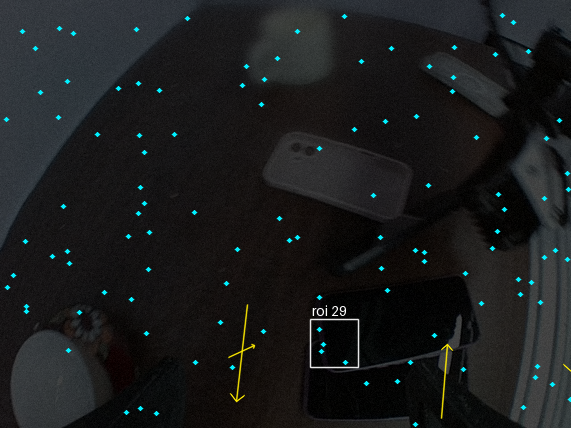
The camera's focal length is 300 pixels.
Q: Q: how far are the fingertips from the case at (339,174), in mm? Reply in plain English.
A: The gap from the gripper tips to the case at (339,174) is around 258 mm.
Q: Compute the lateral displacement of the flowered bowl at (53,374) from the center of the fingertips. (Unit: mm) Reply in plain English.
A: To line the gripper up with the flowered bowl at (53,374), it needs to move 237 mm left.
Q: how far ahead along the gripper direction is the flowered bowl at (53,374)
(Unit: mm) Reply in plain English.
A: In the pointing direction, the distance still to close between the jaws and the flowered bowl at (53,374) is 59 mm.
